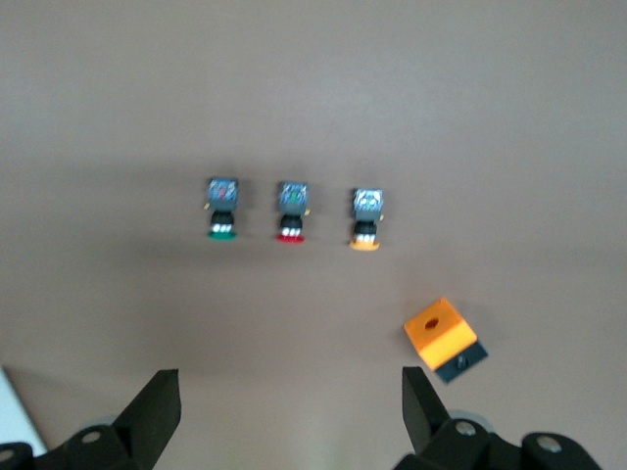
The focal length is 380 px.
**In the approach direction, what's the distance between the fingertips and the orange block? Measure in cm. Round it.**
32 cm.

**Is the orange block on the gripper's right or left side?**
Right.

